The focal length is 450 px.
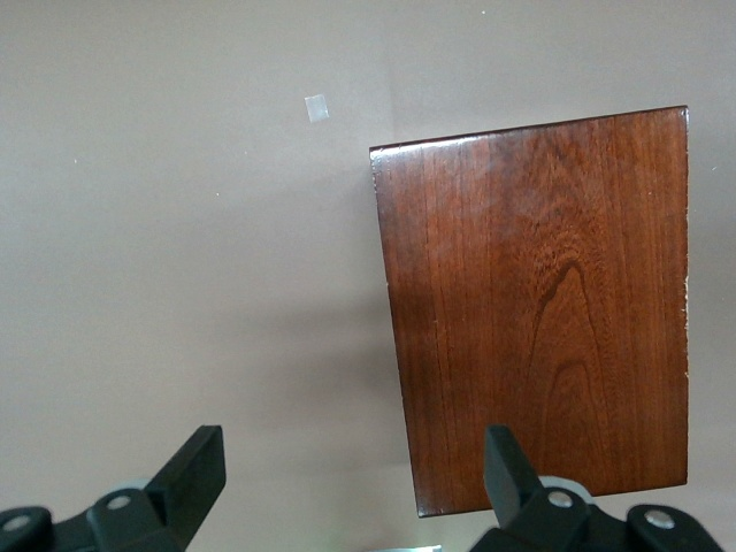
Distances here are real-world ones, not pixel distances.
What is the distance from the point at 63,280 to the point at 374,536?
0.569 m

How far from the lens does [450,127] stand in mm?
552

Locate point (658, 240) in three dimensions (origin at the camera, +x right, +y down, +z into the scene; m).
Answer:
(0.240, -0.034, 0.370)

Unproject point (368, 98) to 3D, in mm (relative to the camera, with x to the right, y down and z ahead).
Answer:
(-4, -224, 545)

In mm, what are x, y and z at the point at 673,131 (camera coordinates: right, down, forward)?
(242, -120, 353)

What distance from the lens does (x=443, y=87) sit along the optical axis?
543 millimetres

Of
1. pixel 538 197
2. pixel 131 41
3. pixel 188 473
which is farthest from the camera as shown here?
pixel 131 41

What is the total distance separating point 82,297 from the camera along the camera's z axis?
592mm

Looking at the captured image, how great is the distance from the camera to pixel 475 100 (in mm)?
546

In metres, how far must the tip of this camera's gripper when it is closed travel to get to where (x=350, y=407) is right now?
0.472

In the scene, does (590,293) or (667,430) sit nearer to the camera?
(590,293)

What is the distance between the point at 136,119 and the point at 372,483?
1.914 feet

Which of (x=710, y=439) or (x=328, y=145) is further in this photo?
(x=710, y=439)

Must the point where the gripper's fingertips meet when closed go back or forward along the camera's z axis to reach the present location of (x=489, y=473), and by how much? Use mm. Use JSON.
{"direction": "back", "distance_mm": 21}

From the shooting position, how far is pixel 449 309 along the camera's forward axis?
1.247ft

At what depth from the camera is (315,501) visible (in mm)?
651

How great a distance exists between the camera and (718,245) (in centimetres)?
57.9

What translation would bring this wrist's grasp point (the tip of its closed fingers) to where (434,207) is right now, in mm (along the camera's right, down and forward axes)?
(61, -122, 200)

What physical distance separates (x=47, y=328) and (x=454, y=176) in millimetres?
581

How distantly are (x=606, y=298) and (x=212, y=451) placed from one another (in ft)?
1.140

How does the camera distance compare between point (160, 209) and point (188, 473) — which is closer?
point (188, 473)

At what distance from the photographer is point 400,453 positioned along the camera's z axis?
63.5cm

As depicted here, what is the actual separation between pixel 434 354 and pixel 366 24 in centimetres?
40.1

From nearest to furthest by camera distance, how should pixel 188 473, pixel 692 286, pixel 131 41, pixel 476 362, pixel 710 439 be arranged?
1. pixel 188 473
2. pixel 476 362
3. pixel 131 41
4. pixel 692 286
5. pixel 710 439

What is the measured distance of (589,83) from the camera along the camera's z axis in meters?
0.542

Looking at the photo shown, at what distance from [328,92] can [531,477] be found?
1.709ft

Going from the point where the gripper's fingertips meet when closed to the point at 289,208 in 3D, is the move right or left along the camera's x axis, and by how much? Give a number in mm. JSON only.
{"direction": "left", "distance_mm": 95}
